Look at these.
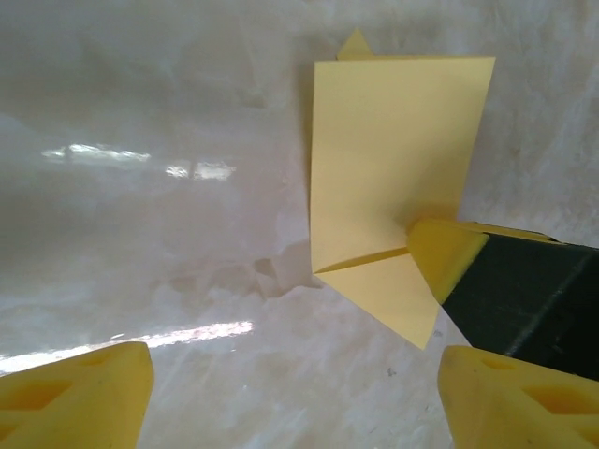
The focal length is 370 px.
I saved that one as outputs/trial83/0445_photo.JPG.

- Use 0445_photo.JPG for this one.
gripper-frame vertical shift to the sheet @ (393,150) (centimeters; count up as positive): 3
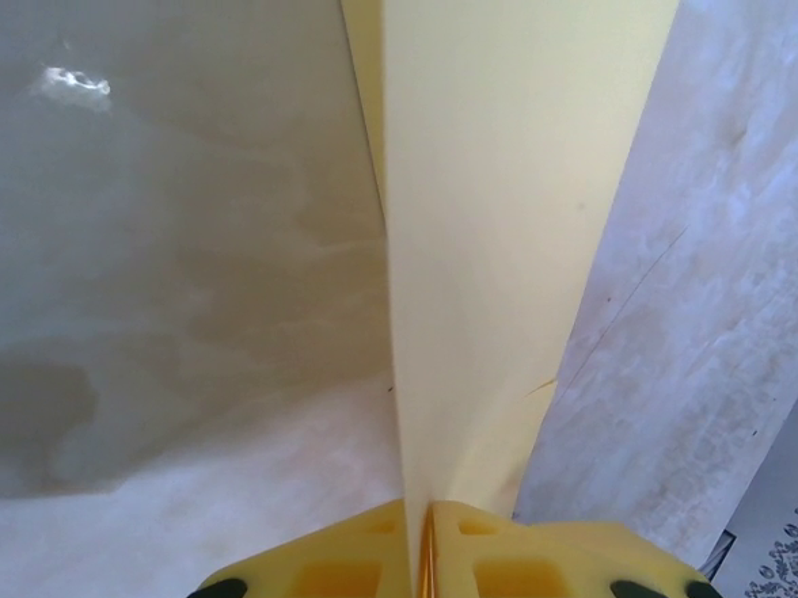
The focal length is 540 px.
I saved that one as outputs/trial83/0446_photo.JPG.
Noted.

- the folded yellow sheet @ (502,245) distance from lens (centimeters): 12
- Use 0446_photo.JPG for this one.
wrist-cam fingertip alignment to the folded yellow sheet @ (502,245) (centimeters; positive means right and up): [2, 4]
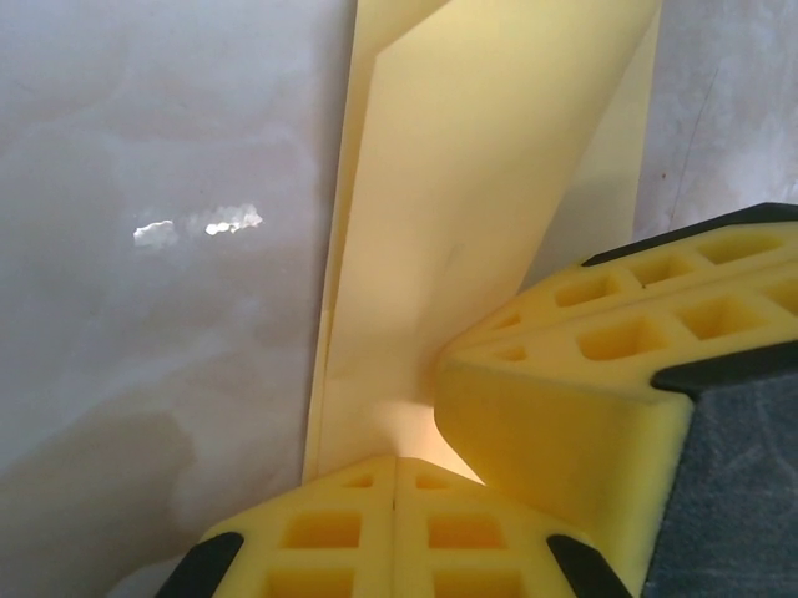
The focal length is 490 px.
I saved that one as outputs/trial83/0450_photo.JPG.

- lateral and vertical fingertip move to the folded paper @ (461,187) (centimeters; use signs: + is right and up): [1, 5]
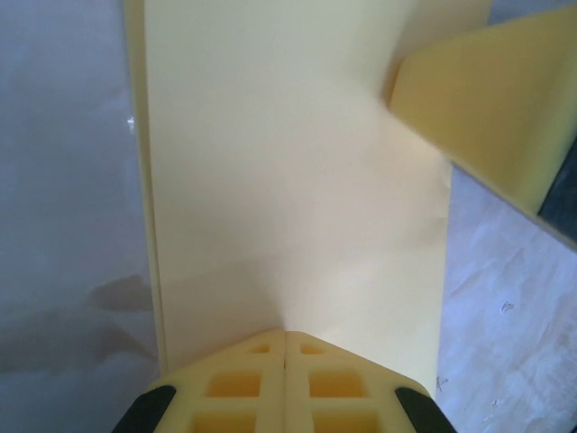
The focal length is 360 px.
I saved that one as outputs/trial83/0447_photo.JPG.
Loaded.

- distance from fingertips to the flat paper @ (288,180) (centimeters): 4
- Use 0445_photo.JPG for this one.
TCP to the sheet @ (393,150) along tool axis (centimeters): 10
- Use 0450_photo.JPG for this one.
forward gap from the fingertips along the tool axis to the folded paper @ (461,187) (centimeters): 2
